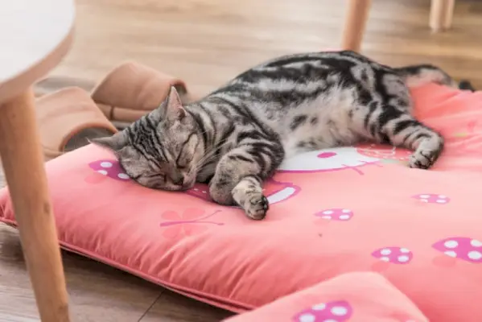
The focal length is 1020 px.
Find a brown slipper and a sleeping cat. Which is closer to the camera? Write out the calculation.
Brown slipper: pixel (134, 92), depth ≈ 144.1 cm
Sleeping cat: pixel (276, 125), depth ≈ 127.6 cm
Compare the depths: 127.6 < 144.1
Answer: sleeping cat
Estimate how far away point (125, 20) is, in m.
1.940
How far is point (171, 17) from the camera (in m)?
1.944
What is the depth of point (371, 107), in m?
1.286
